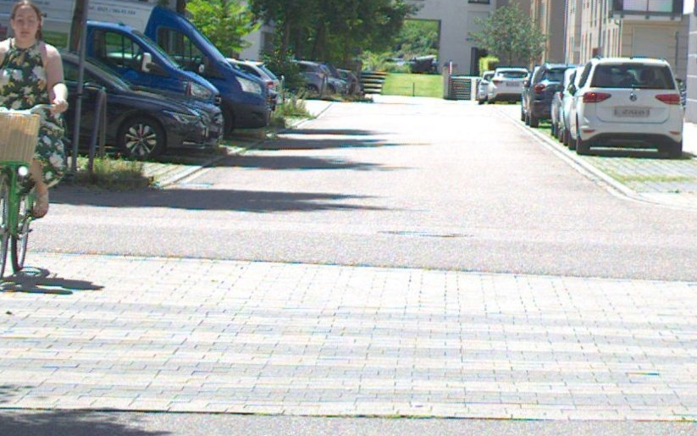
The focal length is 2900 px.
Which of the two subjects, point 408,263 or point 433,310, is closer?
point 433,310

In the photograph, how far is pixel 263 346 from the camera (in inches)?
599

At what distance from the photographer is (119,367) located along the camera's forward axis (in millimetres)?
14207

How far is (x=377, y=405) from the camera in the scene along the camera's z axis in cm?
1277

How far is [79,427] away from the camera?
39.2 ft

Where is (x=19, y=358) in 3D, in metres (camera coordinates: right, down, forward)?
(-1.62, 0.68, 14.45)

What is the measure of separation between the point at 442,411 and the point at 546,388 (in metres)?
1.29

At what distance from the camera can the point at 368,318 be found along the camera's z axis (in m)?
16.9

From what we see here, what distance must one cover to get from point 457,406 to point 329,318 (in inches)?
163

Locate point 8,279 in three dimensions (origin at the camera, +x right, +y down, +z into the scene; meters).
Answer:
(-2.15, 0.39, 18.56)

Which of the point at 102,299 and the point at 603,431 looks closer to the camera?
the point at 603,431

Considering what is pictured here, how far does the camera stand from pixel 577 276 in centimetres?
2027

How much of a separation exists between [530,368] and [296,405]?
2.25 m

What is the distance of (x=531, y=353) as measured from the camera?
15227 millimetres

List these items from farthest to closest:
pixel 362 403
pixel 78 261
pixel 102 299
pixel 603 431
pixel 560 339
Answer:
pixel 78 261 > pixel 102 299 > pixel 560 339 > pixel 362 403 > pixel 603 431

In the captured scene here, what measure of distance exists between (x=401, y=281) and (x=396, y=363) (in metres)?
4.92

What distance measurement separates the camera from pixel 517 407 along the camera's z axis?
507 inches

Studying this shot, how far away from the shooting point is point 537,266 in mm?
20893

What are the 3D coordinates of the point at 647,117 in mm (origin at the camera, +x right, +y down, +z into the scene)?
(4908, -1643, 47522)

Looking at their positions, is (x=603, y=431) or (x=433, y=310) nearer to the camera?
(x=603, y=431)

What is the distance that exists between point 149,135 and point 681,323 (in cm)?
2496

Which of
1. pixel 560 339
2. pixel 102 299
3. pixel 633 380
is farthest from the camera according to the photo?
pixel 102 299

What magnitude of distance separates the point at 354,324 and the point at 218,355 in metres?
1.81
